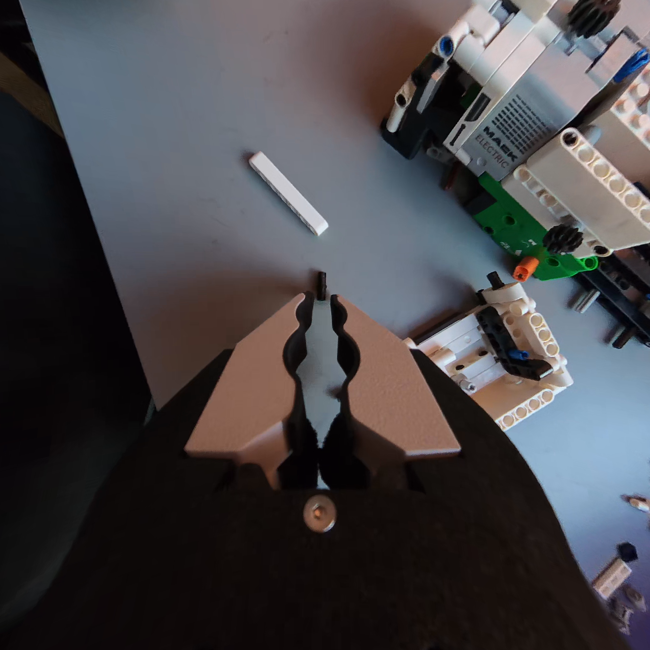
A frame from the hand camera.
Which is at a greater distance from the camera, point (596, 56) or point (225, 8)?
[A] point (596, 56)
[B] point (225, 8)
B
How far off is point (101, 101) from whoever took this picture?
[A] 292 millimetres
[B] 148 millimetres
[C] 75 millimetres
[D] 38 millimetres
B
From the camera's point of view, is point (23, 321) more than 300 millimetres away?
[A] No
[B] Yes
A
